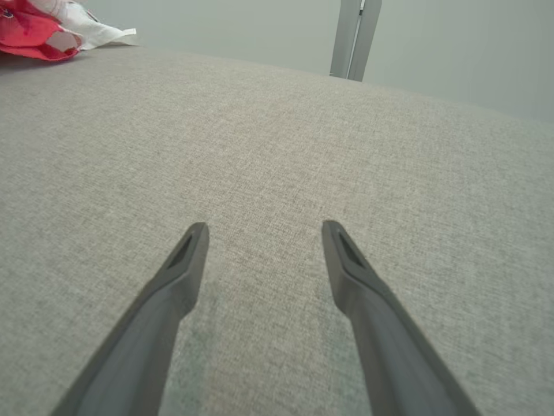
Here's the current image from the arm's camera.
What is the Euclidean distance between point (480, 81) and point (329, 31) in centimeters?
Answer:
29.8
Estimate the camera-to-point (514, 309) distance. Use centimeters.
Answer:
12.5
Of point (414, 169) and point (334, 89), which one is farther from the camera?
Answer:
point (334, 89)
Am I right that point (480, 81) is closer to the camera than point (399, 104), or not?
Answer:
no
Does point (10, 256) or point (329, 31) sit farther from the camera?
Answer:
point (329, 31)
